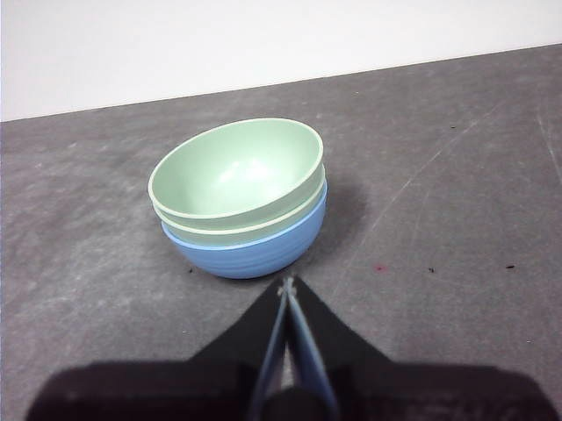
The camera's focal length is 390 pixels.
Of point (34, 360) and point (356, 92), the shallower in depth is point (34, 360).
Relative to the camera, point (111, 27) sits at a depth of 707 mm.
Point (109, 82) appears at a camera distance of 765 mm.
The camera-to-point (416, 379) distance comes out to 56 mm.
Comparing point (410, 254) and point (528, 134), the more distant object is point (528, 134).
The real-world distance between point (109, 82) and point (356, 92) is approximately 472 mm.
